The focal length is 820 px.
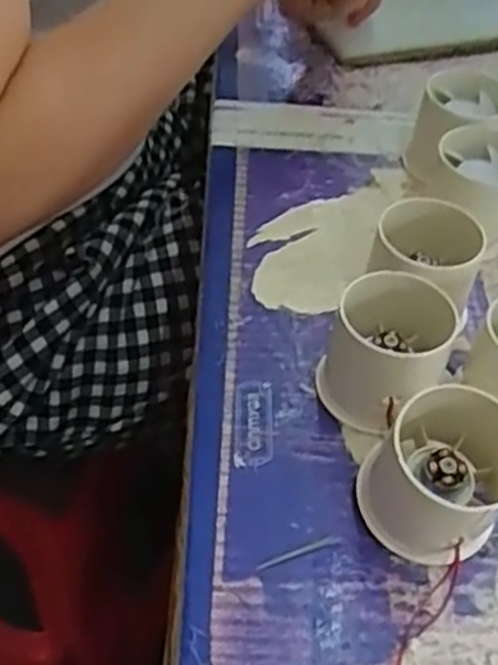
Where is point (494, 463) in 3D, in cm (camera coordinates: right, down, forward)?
(10.0, 5.4, 33.4)

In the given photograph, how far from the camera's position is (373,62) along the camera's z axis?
57.2 cm

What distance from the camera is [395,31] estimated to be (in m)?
0.577

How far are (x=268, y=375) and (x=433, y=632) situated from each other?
0.446 ft

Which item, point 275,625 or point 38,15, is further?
point 38,15

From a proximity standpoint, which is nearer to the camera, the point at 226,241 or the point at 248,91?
the point at 226,241

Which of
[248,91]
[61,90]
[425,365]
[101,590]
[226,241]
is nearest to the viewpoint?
[425,365]

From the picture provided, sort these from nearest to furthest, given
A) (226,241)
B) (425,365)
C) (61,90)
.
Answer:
1. (425,365)
2. (61,90)
3. (226,241)

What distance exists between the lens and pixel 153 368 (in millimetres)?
566

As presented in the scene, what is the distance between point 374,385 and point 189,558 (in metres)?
0.106

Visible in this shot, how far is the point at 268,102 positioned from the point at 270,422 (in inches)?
9.97

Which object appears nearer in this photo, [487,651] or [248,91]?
[487,651]

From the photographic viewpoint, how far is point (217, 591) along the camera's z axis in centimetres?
30.8

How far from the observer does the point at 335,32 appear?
0.564 meters

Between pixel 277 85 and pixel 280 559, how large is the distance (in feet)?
1.173

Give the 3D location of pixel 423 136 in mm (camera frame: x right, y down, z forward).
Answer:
(101, -114, 480)

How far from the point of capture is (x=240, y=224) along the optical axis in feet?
1.482

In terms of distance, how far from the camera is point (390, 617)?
12.09 inches

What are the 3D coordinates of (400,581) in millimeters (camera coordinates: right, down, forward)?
(59, 96, 316)

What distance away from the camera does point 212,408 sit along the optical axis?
0.366 meters

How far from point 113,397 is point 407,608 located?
1.002 feet

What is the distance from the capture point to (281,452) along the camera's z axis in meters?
0.354
